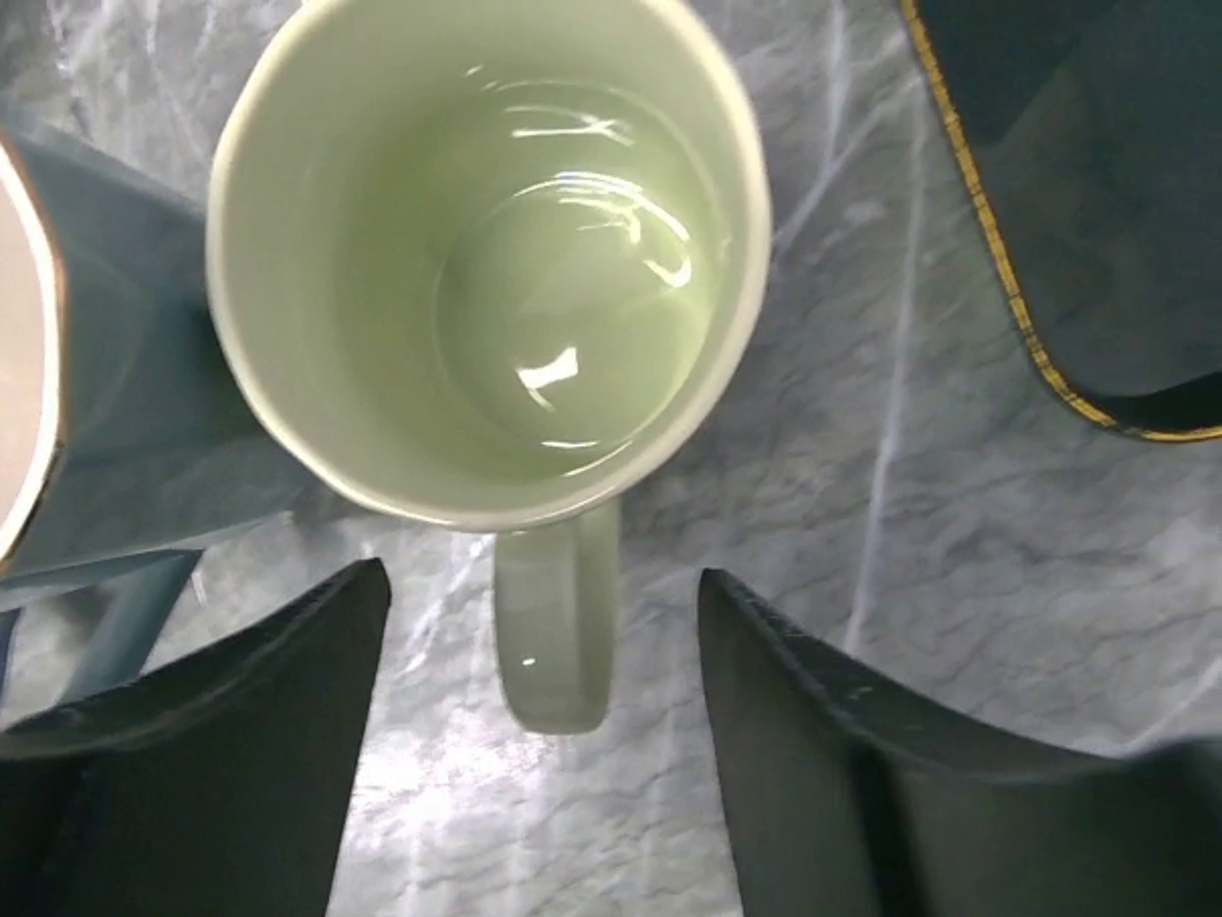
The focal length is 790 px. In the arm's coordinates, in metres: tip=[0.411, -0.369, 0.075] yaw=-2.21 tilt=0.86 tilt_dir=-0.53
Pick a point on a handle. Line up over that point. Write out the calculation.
Handle: at (556, 570)
Spot straight below the gripper: (541, 583)
Offset right in the picture ≈ 0.006 m
Offset up in the picture ≈ 0.005 m
Picture right, in the arm's axes = (cos(yaw), sin(yaw)) = (cos(-2.21), sin(-2.21)) = (-0.597, -0.803)
Picture up, in the arm's axes = (-sin(yaw), cos(yaw)) = (0.803, -0.597)
Move = offset right · picture right + offset up · picture up = 0.006 · (-0.597, -0.803) + 0.005 · (0.803, -0.597) = (0.000, -0.008) m
Goal = tip + move = (0.411, -0.369) + (0.000, -0.008) = (0.411, -0.377) m
Distance to move = √(0.000² + (-0.008)²) = 0.008 m
Already lined up (within 0.02 m)? 0.008 < 0.02, so yes
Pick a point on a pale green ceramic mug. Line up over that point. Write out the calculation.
Pale green ceramic mug: at (487, 211)
Spot straight below the gripper: (541, 583)
Offset right in the picture ≈ -0.024 m
Offset up in the picture ≈ 0.087 m
Picture right, in the arm's axes = (cos(yaw), sin(yaw)) = (cos(-2.21), sin(-2.21)) = (-0.597, -0.803)
Picture up, in the arm's axes = (-sin(yaw), cos(yaw)) = (0.803, -0.597)
Move = offset right · picture right + offset up · picture up = -0.024 · (-0.597, -0.803) + 0.087 · (0.803, -0.597) = (0.084, -0.033) m
Goal = tip + move = (0.411, -0.369) + (0.084, -0.033) = (0.495, -0.402) m
Distance to move = √(0.084² + (-0.033)²) = 0.090 m
Already lined up (within 0.02 m)? 0.090 ≥ 0.02, so no
